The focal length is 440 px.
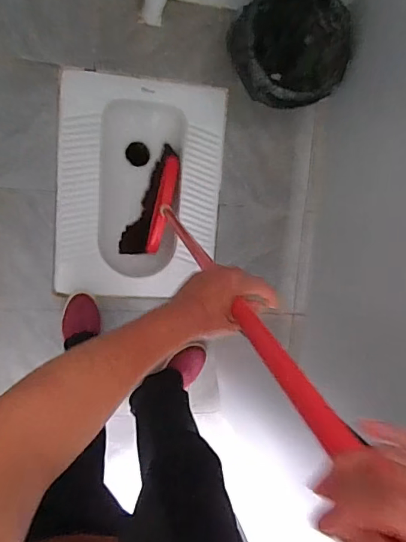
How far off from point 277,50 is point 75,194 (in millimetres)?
677

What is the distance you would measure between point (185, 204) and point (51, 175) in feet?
1.202

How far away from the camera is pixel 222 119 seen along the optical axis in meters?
1.193

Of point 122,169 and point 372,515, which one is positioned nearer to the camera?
point 372,515

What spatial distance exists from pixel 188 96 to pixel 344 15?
1.379ft

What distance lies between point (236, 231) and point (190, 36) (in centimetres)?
56.5

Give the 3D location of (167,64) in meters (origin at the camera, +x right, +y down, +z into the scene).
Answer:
(-0.102, -0.602, 1.285)

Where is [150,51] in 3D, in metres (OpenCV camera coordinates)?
(-0.148, -0.621, 1.250)

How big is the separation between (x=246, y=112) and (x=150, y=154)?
0.325 m

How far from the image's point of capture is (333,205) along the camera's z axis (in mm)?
1298

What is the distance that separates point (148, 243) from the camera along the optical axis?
128.5 centimetres

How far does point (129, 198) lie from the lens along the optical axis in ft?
4.429

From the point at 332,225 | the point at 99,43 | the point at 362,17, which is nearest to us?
the point at 362,17

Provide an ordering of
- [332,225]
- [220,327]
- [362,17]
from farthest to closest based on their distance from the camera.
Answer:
[332,225] > [362,17] > [220,327]

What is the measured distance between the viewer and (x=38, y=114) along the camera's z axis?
1.119 meters

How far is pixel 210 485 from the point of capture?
2.500 ft

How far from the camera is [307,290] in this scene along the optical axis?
4.564ft

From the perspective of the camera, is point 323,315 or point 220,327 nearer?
point 220,327

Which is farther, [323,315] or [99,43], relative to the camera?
[323,315]

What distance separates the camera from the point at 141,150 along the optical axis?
4.467 ft

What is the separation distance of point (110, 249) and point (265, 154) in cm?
53.6

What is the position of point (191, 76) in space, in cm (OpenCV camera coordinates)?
(-3.5, -58.3, 132.2)

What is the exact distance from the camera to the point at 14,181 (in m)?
1.143
